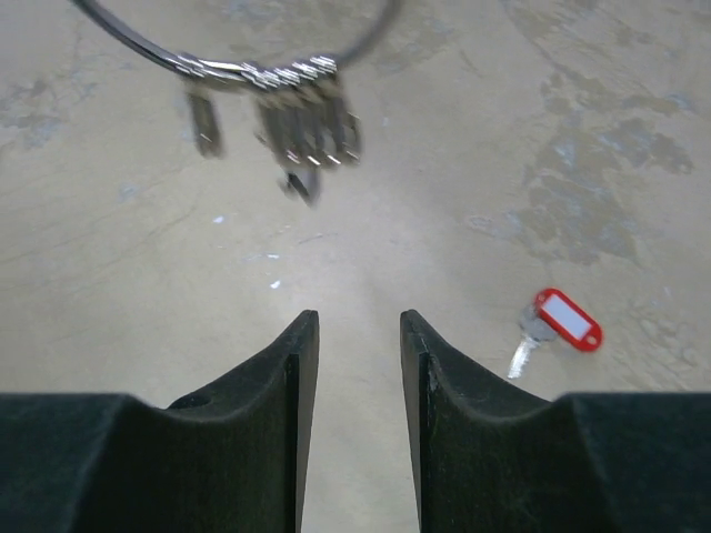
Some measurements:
how far between pixel 351,293 and the red-tagged key at 558,324
No need to be exact. Reply in plain English. -> Best guess: 14 centimetres.
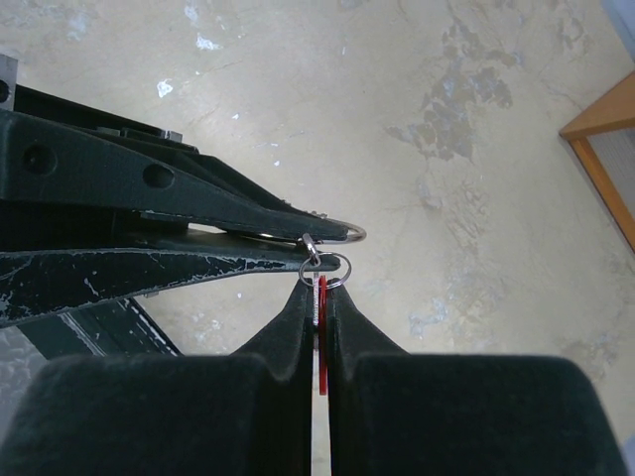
how far between pixel 611,220 and the red key at 320,301
No need to be exact. Reply in plain English. -> Best guess: 59 centimetres.
